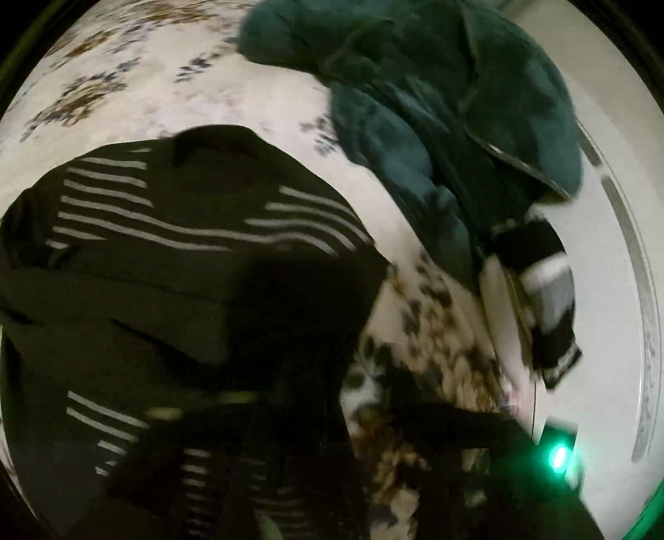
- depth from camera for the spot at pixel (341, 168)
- 0.333 m.
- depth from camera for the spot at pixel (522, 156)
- 0.348 m.
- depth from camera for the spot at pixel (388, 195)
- 0.353 m.
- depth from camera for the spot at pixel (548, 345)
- 0.284 m.
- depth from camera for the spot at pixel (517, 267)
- 0.325 m.
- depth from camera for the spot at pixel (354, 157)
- 0.340 m.
